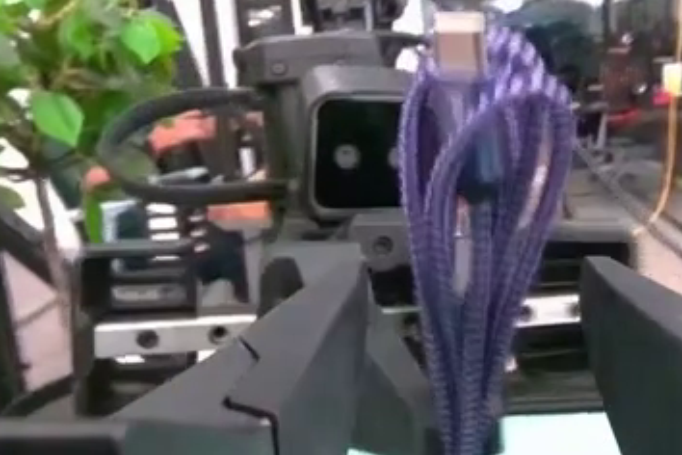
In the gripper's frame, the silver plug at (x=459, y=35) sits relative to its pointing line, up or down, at 4 cm up.
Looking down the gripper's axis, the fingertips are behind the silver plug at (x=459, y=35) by 1 cm.
